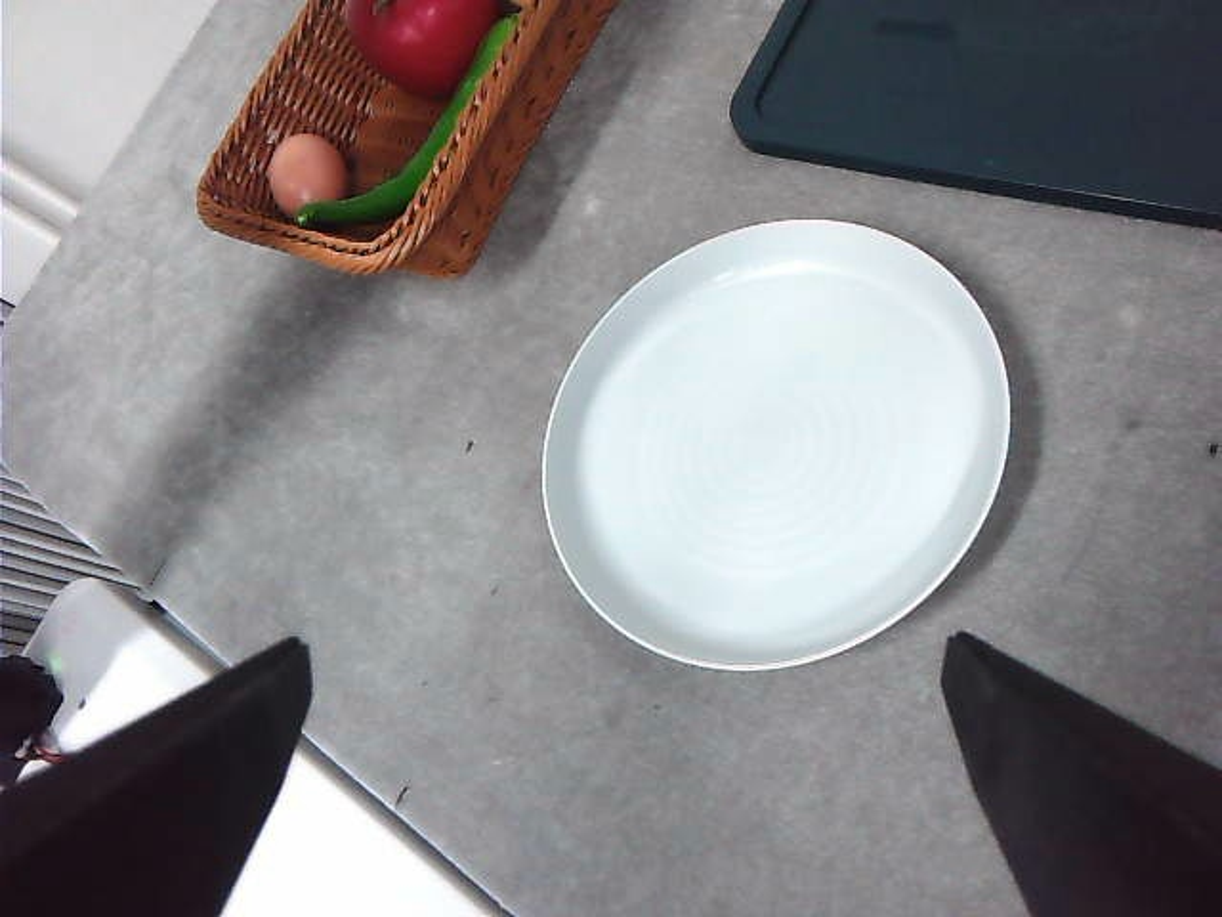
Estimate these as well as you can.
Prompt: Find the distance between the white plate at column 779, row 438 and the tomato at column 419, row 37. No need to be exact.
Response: The segment joining the white plate at column 779, row 438 and the tomato at column 419, row 37 has a length of 31 centimeters.

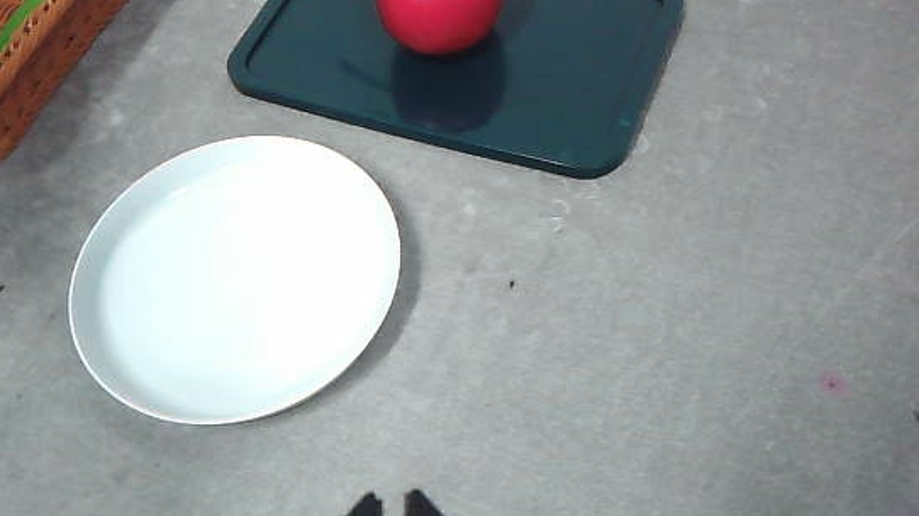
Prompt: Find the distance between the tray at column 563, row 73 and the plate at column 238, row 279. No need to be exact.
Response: The segment joining the tray at column 563, row 73 and the plate at column 238, row 279 has a length of 23 centimeters.

